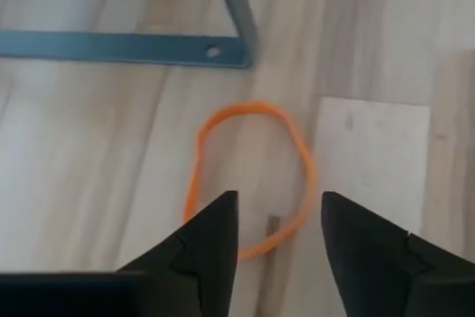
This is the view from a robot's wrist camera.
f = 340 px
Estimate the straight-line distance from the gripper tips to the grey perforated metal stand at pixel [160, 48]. 3.9 in
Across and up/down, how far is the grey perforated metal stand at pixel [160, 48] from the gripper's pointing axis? left 2.1 in, up 1.8 in
